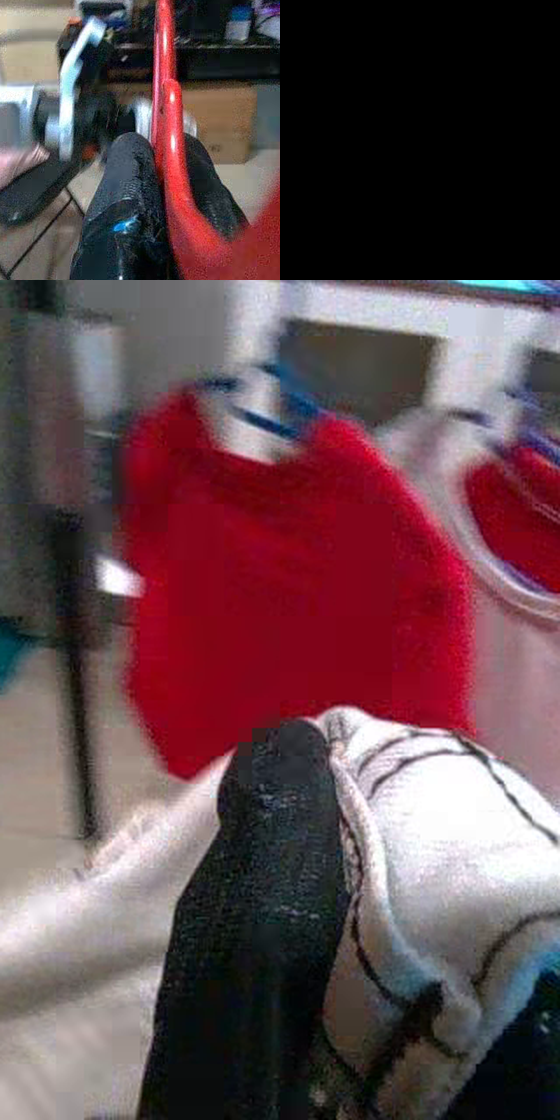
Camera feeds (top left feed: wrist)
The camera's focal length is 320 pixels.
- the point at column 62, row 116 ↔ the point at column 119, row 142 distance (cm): 21.0
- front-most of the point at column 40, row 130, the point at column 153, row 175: point at column 153, row 175
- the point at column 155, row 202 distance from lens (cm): 6.6
